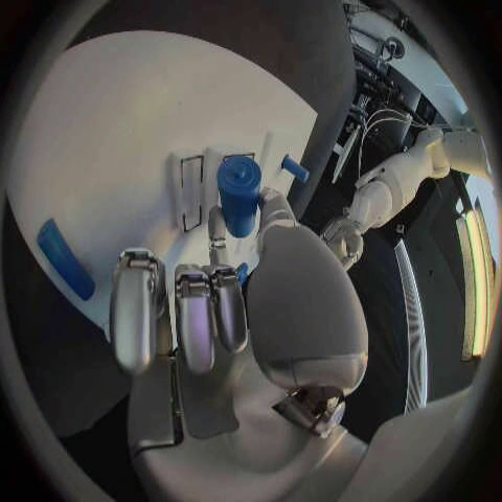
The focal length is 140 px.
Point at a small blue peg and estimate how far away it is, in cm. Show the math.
Position in the image: (295, 167)
Edges: (283, 160), (308, 178)
Size in pixels = √((308 − 283)² + (178 − 160)²) = 31 px
True size ≈ 4.3 cm
Depth = focal length × true size ÷ size in pixels = 140 × 4.3 ÷ 31 = 19.4 cm
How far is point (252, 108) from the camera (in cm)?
10.6
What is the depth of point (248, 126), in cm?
11.6
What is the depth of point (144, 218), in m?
0.086
